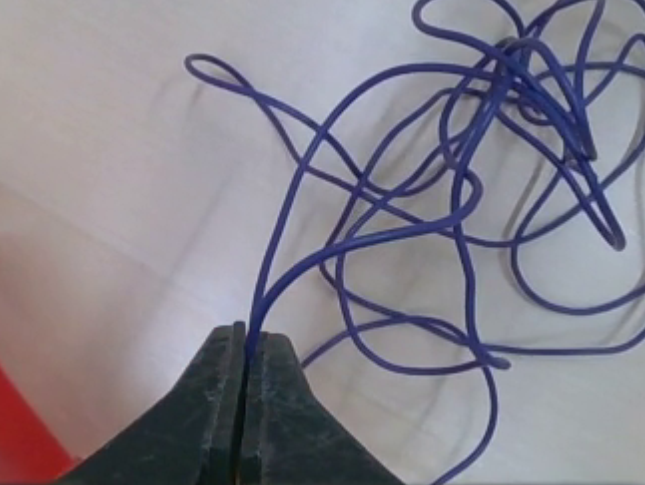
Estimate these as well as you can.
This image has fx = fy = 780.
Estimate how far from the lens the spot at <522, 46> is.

Estimated at 23.2 centimeters.

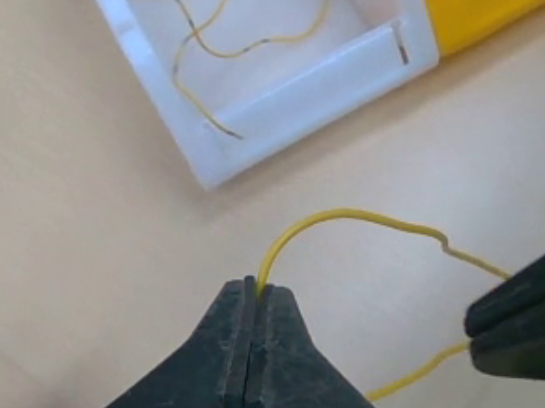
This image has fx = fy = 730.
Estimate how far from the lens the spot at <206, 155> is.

Estimated at 30.8 centimeters.

